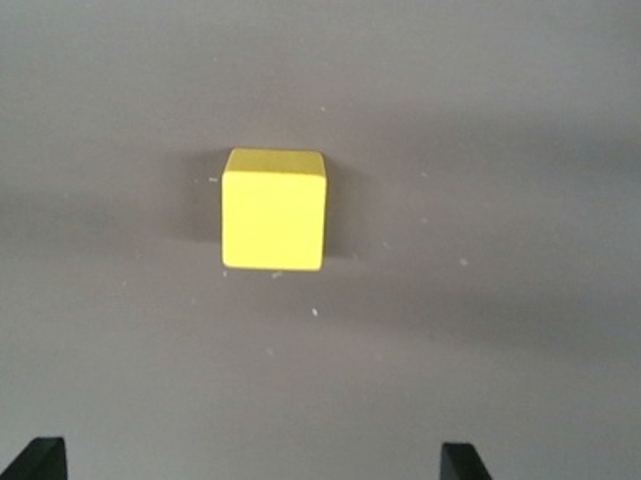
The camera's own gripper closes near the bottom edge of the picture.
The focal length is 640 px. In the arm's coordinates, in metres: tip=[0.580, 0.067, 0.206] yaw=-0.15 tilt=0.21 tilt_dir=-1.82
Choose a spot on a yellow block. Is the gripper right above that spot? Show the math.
Yellow block: pixel (273, 189)
Where the gripper would land: (282, 240)
Error right in the picture: about -0.004 m
Error up in the picture: about 0.027 m
Picture right, in the arm's axes = (cos(yaw), sin(yaw)) = (cos(-0.15), sin(-0.15)) = (0.989, -0.149)
Picture up, in the arm's axes = (-sin(yaw), cos(yaw)) = (0.149, 0.989)
Move = error right * picture right + error up * picture up = -0.004 * (0.989, -0.149) + 0.027 * (0.149, 0.989) = (0.000, 0.027) m
Goal = tip + move = (0.580, 0.067) + (0.000, 0.027) = (0.580, 0.094) m
Distance to move = sqrt(0.000^2 + 0.027^2) = 0.027 m
Lined up (within 0.02 m)? 0.027 >= 0.02, so no
